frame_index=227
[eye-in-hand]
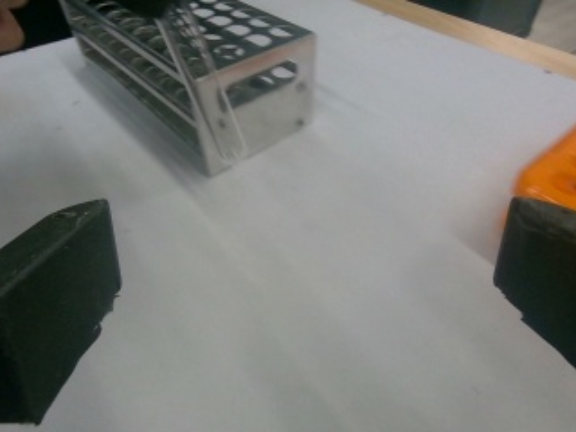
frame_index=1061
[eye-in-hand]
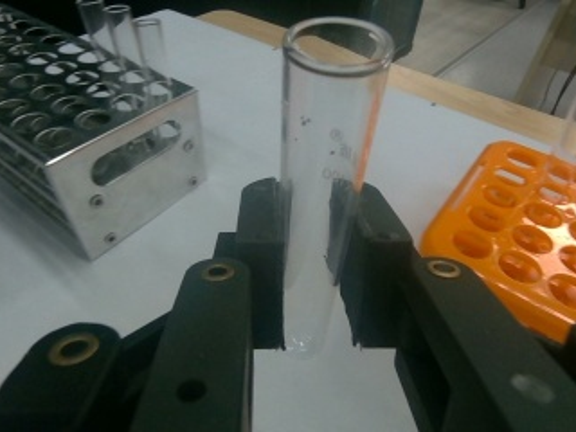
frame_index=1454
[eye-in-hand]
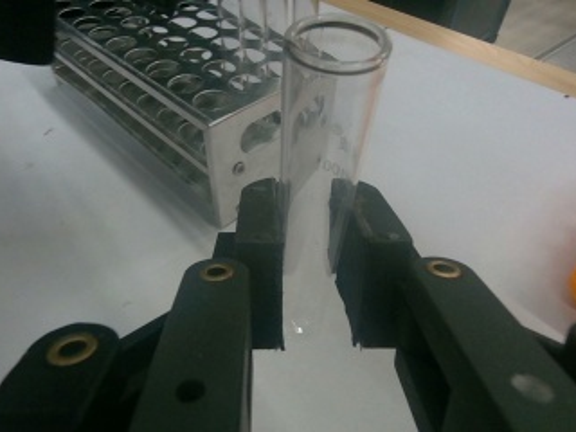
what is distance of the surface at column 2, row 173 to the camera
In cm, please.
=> 26.6
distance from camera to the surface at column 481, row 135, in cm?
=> 31.0
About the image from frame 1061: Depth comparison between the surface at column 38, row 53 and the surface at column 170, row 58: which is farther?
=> surface at column 170, row 58
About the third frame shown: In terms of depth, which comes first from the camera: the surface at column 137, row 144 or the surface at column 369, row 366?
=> surface at column 369, row 366
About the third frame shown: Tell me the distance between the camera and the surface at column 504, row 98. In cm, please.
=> 34.9
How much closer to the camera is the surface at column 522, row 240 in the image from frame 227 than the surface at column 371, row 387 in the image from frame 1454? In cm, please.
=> 9.9
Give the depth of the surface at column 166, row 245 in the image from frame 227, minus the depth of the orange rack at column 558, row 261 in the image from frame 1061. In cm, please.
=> 5.3
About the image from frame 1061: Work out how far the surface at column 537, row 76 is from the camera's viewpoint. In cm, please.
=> 133.4
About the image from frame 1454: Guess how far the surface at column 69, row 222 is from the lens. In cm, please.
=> 23.9
